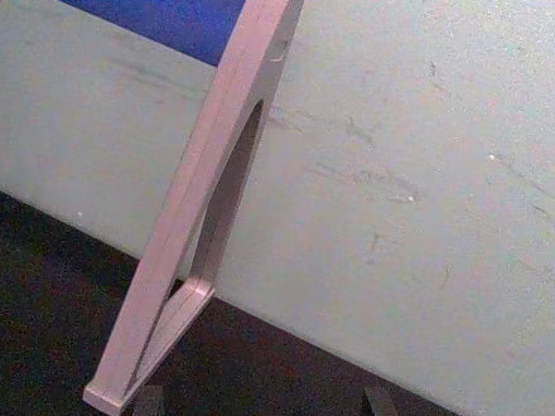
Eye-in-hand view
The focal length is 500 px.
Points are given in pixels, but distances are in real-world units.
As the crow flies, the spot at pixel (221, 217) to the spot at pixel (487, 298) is 0.218 meters.
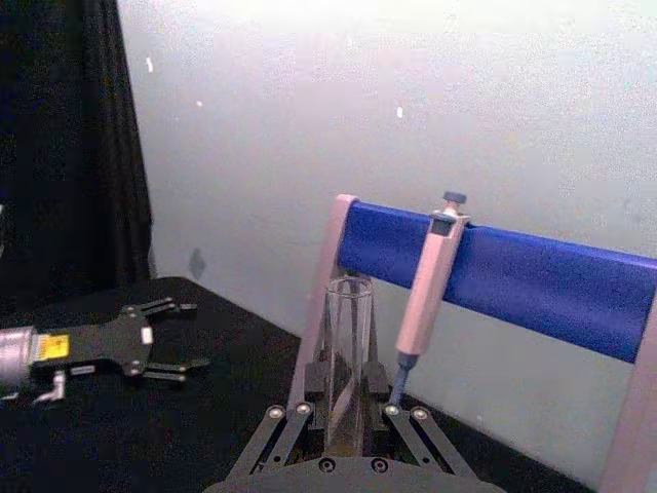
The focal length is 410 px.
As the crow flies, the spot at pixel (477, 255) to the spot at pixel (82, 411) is 0.479 meters.
